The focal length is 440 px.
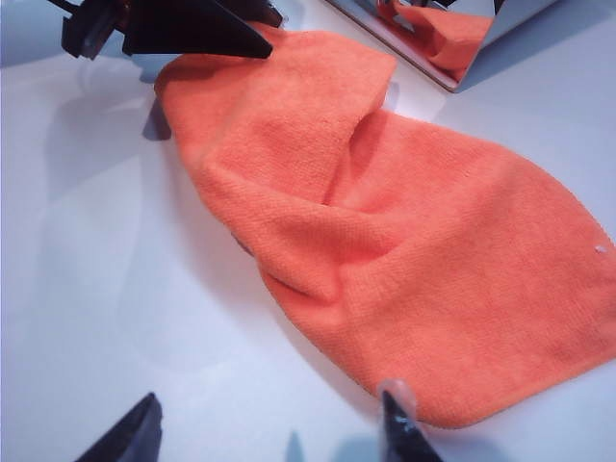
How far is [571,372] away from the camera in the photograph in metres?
0.209

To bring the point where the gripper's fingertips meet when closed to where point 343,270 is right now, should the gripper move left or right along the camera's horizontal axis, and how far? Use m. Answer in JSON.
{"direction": "right", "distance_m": 0.023}

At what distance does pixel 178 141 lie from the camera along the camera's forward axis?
0.835 ft

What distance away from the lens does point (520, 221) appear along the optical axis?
23.2cm

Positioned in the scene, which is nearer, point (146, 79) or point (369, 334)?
point (369, 334)

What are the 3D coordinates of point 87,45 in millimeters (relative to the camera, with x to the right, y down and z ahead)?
(-114, -92, 221)

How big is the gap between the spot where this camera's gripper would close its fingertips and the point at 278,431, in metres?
0.122

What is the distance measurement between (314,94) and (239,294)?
111 mm

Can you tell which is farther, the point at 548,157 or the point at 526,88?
the point at 526,88

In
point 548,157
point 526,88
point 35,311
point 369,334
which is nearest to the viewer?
point 369,334

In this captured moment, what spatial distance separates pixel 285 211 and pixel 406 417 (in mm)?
122

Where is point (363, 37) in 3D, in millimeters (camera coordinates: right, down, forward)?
(35, -137, 312)

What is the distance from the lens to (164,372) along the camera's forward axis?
216 mm

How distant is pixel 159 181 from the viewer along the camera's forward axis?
0.264 m

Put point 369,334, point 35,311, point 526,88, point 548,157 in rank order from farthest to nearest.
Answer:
1. point 526,88
2. point 548,157
3. point 35,311
4. point 369,334

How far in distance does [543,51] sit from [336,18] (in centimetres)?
14.6

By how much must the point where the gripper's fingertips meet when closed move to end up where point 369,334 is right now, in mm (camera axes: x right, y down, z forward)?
(34, 10, 102)

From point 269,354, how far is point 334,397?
0.038 m

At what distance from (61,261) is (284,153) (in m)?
0.140

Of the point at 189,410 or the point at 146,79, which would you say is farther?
the point at 146,79

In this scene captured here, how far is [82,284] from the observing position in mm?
237

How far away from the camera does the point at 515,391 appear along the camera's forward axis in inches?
7.86

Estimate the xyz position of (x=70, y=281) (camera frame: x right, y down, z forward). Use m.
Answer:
(-0.131, 0.028, 0.238)

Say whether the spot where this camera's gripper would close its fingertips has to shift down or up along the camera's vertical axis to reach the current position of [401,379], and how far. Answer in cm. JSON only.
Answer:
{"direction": "down", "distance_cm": 2.9}

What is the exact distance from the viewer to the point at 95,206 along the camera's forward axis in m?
0.257

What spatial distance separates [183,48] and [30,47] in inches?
5.70

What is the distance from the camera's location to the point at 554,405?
0.674ft
